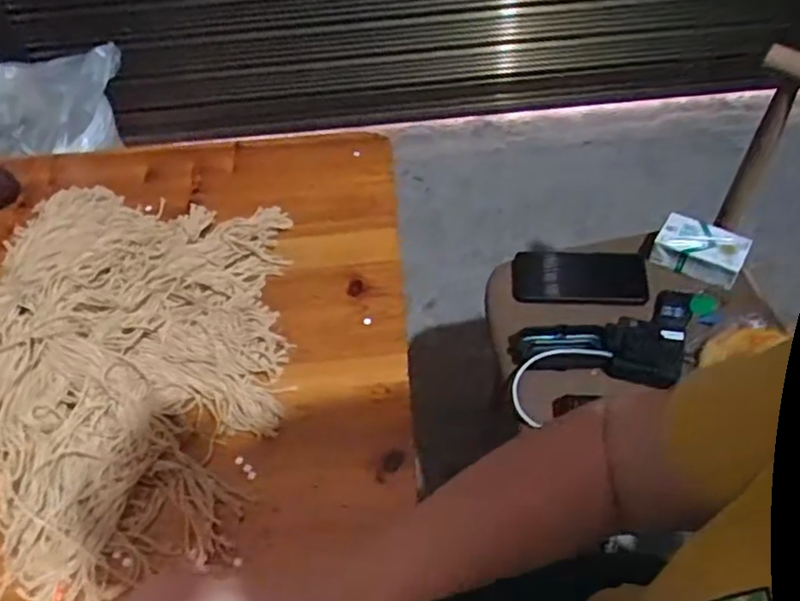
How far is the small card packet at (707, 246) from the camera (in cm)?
87.0
